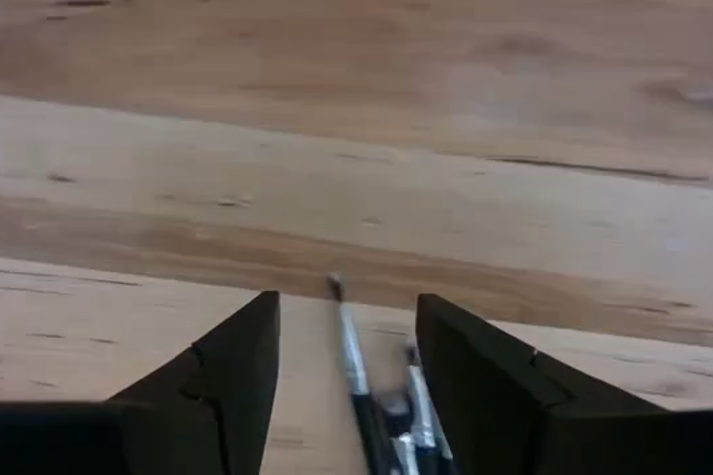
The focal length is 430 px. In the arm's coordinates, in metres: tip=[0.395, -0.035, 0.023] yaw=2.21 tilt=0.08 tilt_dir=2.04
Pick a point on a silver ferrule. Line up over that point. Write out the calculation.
Silver ferrule: pixel (351, 354)
Spot straight below the gripper: (337, 286)
Gap right in the picture ≈ 0.005 m
Gap up in the picture ≈ -0.022 m
Picture right, in the arm's axes = (cos(yaw), sin(yaw)) = (cos(2.21), sin(2.21)) = (-0.597, 0.803)
Picture up, in the arm's axes = (-sin(yaw), cos(yaw)) = (-0.803, -0.597)
Move = gap right * picture right + gap up * picture up = 0.005 * (-0.597, 0.803) + (-0.022) * (-0.803, -0.597) = (0.015, 0.017) m
Target = tip + move = (0.395, -0.035) + (0.015, 0.017) = (0.410, -0.018) m
Distance to move = sqrt(0.015^2 + 0.017^2) = 0.023 m
Lined up before the move (within 0.02 m)? 0.023 >= 0.02, so no
